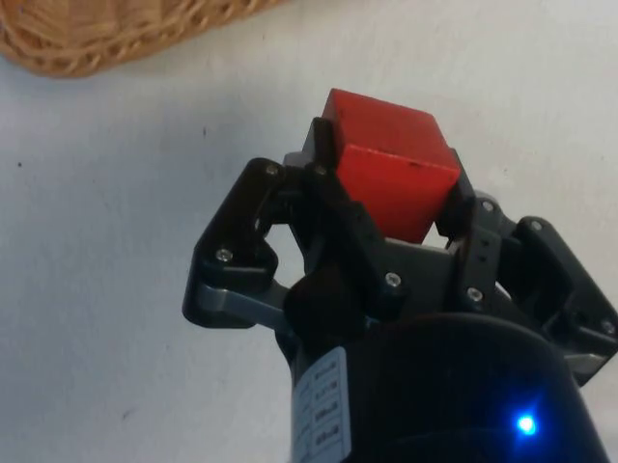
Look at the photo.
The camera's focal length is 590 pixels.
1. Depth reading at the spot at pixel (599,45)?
0.398 metres
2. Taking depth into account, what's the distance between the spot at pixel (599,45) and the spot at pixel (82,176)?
0.351 metres
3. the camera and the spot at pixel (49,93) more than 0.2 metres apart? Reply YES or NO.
YES
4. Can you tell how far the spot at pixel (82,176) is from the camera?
0.375 metres
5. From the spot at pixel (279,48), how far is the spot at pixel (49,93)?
0.137 metres
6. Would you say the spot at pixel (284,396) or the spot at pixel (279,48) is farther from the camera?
the spot at pixel (284,396)
